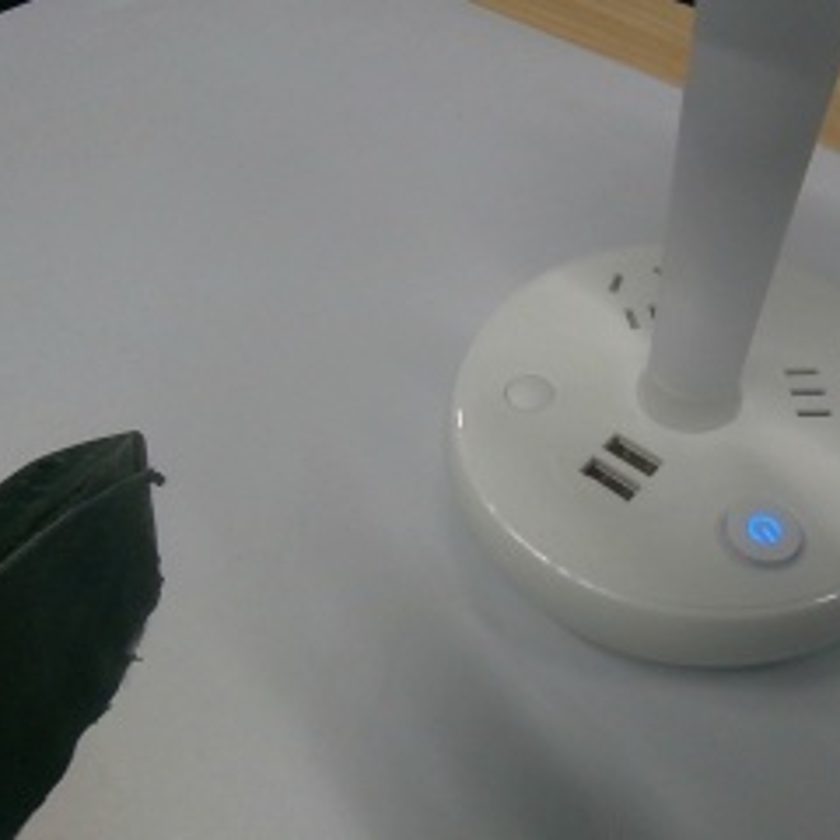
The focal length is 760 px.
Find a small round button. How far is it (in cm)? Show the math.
Position in the image: (761, 523)
Endpoints: (726, 532), (803, 532)
Size in the image = 803 - 726 = 77 px
True size ≈ 1.6 cm
Distance from the camera = focal length · true size / size in the image = 760 · 1.6 / 77 = 15.8 cm
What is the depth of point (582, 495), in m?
0.170
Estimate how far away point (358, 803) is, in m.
0.163
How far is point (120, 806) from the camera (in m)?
0.167
